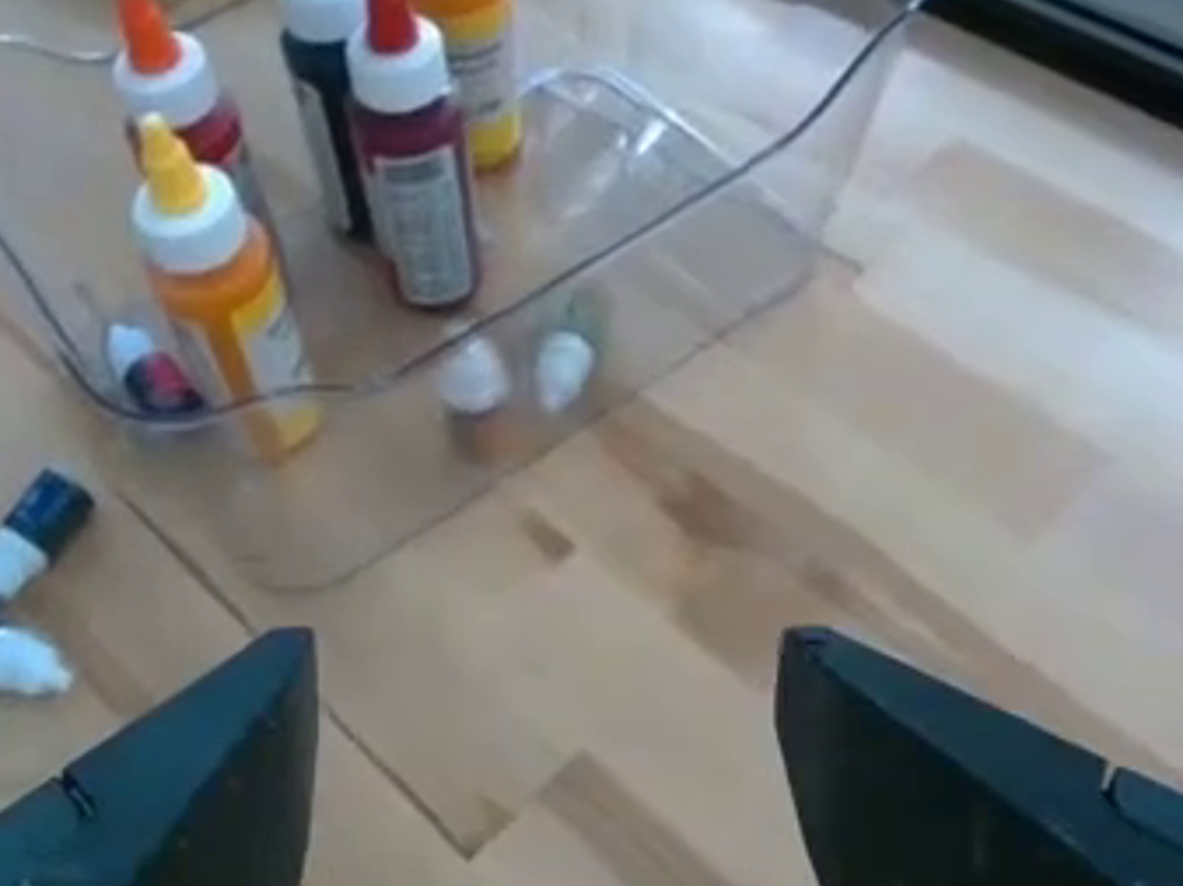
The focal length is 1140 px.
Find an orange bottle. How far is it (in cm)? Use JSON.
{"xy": [208, 250], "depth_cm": 29.7}
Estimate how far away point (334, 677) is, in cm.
32.5
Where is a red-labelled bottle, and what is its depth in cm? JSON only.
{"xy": [411, 131], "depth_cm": 32.9}
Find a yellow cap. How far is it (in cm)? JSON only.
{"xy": [169, 169], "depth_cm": 28.5}
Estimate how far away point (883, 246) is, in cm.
39.0
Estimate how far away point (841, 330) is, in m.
0.37
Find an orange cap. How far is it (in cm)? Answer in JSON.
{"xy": [155, 50], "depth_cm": 31.4}
